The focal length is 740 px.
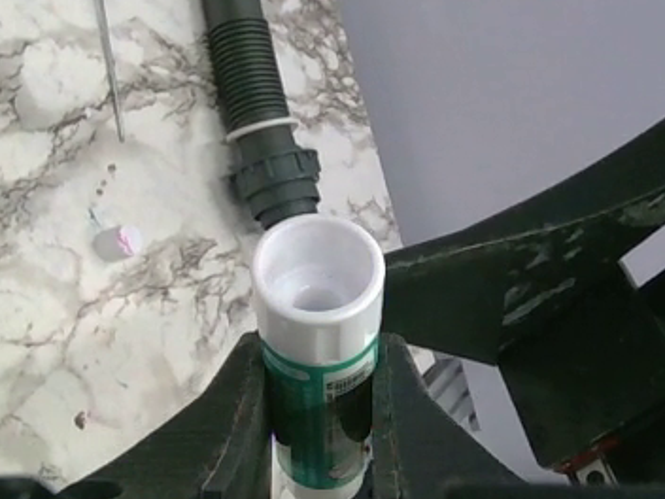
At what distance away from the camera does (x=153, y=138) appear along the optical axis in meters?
0.510

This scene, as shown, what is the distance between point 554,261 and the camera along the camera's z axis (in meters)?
0.195

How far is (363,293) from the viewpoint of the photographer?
107mm

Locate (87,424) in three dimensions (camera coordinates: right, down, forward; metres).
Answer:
(-0.139, 0.099, 0.424)

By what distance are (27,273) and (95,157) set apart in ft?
0.301

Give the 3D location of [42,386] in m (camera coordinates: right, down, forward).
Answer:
(-0.156, 0.074, 0.404)

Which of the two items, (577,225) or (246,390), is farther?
(577,225)

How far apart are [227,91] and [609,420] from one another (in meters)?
0.428

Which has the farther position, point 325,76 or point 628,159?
point 325,76

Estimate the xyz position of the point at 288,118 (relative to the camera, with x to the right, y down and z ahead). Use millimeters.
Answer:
(-33, -97, 553)

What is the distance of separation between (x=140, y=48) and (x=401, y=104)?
1.150 feet

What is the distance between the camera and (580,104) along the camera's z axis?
0.711 metres

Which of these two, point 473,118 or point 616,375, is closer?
point 616,375

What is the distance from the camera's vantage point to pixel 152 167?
504 millimetres

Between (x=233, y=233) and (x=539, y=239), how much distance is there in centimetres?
39.9

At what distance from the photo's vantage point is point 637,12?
2.187ft

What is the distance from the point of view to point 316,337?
105 millimetres

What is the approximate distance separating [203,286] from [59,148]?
0.455 ft

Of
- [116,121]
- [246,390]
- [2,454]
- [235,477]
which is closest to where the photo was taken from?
[235,477]

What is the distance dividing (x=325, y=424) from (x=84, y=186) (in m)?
0.365

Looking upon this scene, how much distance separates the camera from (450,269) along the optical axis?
18.6 cm

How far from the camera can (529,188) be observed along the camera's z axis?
75.4 centimetres

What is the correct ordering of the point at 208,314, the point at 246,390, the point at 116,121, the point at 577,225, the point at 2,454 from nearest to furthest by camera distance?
the point at 246,390 → the point at 577,225 → the point at 2,454 → the point at 116,121 → the point at 208,314
